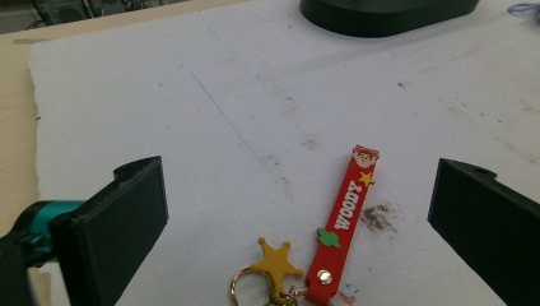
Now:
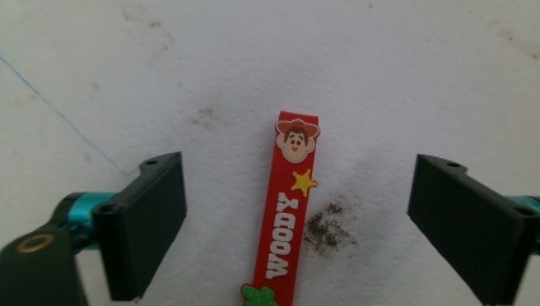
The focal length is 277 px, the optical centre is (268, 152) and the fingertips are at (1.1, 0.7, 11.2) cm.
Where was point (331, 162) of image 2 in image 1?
[383, 183]
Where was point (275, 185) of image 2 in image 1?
[348, 177]
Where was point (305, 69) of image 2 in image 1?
[371, 134]
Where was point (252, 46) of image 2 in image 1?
[342, 118]
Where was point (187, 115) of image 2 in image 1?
[299, 140]
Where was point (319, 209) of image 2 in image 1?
[372, 206]
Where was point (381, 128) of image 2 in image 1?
[418, 173]
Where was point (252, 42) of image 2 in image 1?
[342, 116]
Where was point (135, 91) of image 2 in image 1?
[273, 123]
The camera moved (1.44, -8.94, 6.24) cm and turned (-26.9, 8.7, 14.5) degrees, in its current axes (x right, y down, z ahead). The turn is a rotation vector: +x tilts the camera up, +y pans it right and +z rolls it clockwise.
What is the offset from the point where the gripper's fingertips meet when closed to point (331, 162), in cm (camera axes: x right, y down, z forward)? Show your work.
In image 1: (383, 183)
Lens distortion: small
With the camera's turn undone = (383, 183) rotated by (26.9, -8.7, -14.5) degrees = (330, 25)
Parallax in y = 25 - 162 = -137 px
Pixels from centre = 25 - 152 = -127 px
Depth = (focal length · move down - pixels from centre · move ahead) / parallax = (277 · (-8.94) - (-127) · 6.24) / (-137) = (-2476.38 - (-792.48)) / (-137) = -1683.9 / (-137) = 12.3 cm
Right of the camera = (x - centre x) · depth / focal length = (331 - 268) · 12.3 / 277 = 2.8 cm
Down from the camera = (y - centre y) · depth / focal length = (162 - 152) · 12.3 / 277 = 0.4 cm
From the fingertips = (right, down, depth) - fingertips = (2.8, 0.4, 12.3) - (1.1, 0.7, 11.2) = (1.7, -0.3, 1.1) cm
Between the fingers? maybe
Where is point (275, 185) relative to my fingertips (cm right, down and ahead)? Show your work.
In image 1: (348, 177)
Lens distortion: small
With the camera's turn undone = (348, 177) rotated by (26.9, -8.7, -14.5) degrees = (295, 27)
Parallax in y = 27 - 185 = -158 px
Pixels from centre = 27 - 152 = -125 px
Depth = (focal length · move down - pixels from centre · move ahead) / parallax = (277 · (-8.94) - (-125) · 6.24) / (-158) = (-2476.38 - (-780)) / (-158) = -1696.38 / (-158) = 10.7 cm
Right of the camera = (x - centre x) · depth / focal length = (275 - 268) · 10.7 / 277 = 0.3 cm
Down from the camera = (y - centre y) · depth / focal length = (185 - 152) · 10.7 / 277 = 1.3 cm
From the fingertips = (right, down, depth) - fingertips = (0.3, 1.3, 10.7) - (1.1, 0.7, 11.2) = (-0.8, 0.6, -0.5) cm
Between the fingers? yes
